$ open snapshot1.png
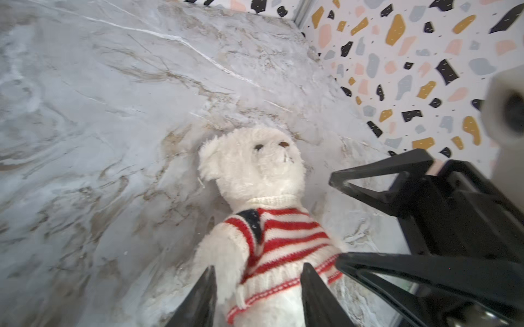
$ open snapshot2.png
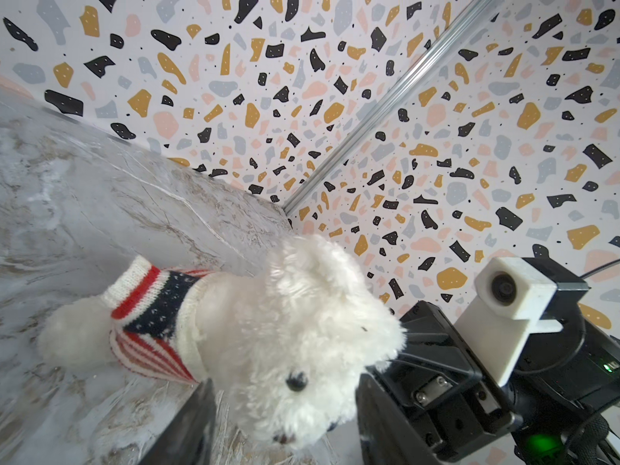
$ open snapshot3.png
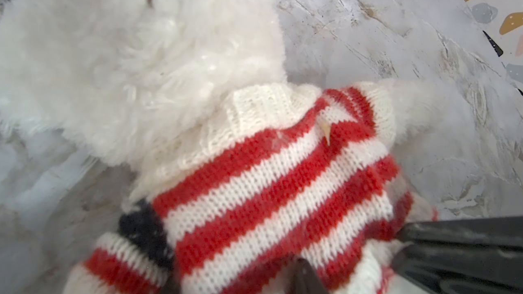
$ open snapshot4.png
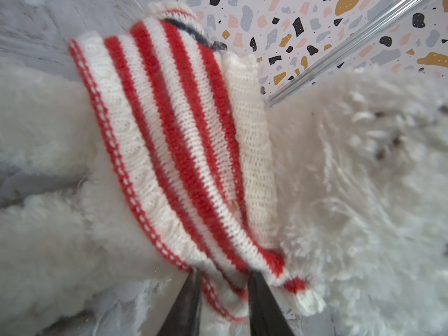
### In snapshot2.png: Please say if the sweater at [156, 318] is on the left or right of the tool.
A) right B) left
B) left

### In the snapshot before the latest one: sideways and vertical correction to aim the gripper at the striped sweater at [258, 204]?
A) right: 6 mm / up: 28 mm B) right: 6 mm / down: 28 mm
A) right: 6 mm / up: 28 mm

